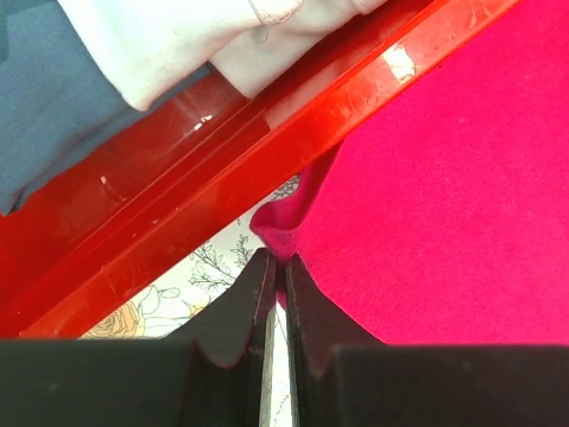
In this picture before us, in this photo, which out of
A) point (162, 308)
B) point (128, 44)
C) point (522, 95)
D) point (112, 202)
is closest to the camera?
point (128, 44)

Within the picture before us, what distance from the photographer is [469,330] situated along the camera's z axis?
0.21m

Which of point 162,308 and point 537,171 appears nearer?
point 537,171

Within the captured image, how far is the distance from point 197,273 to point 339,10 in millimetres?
138

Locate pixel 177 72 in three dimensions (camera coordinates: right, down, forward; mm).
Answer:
(-39, -51, 168)

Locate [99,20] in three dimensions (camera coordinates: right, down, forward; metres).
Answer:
(-0.065, -0.068, 0.161)

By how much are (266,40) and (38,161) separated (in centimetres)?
10.2

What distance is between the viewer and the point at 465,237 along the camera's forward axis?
0.652 ft

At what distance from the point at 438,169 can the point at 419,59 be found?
8.1 centimetres

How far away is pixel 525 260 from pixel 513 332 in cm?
3.5

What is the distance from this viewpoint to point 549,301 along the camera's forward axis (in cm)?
21.1

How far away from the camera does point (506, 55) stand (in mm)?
182

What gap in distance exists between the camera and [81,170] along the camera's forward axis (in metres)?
0.21

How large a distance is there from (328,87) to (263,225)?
0.05 metres

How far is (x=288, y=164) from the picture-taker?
12.9 cm

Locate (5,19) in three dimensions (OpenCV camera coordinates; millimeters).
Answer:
(-103, -72, 168)

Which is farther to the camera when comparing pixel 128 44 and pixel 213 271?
pixel 213 271

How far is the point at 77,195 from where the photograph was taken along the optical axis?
0.21 meters

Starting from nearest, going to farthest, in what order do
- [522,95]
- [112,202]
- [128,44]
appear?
[128,44] → [522,95] → [112,202]

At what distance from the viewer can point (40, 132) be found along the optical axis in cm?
17.9

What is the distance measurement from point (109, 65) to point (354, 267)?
0.12 meters

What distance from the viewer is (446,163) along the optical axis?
7.46 inches

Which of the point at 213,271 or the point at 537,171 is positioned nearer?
the point at 537,171
